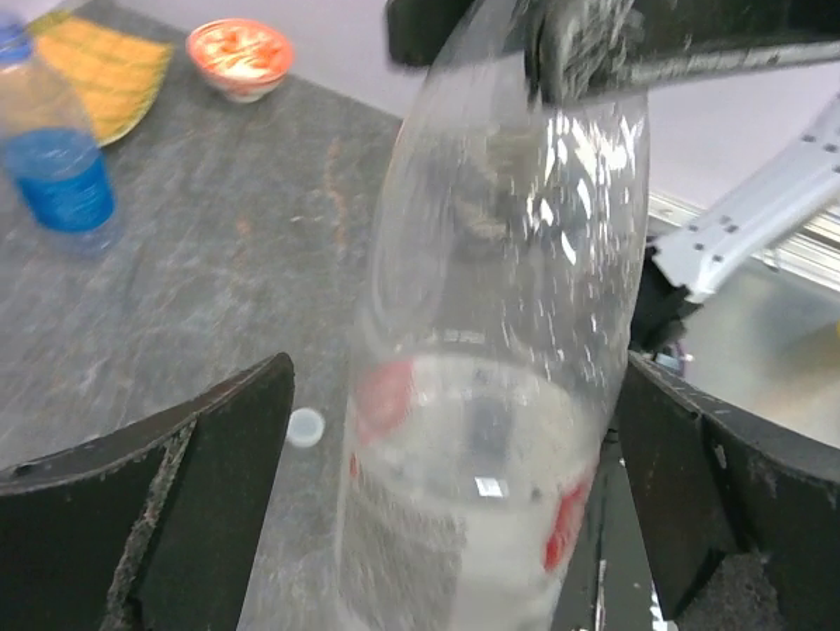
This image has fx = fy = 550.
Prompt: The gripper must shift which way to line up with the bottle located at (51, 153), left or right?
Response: Going by the photo, left.

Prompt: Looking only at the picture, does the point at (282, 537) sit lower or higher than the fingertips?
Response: In the picture, the point at (282, 537) appears lower than the fingertips.

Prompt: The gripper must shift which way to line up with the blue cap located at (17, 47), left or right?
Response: Going by the photo, left.

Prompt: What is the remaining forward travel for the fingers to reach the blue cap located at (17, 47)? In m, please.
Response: Estimated 0.276 meters.

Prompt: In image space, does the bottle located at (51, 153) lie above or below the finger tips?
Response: In the picture, the bottle located at (51, 153) is above the finger tips.

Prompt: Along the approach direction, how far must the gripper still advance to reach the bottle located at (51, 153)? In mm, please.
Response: I'd say 266 millimeters.

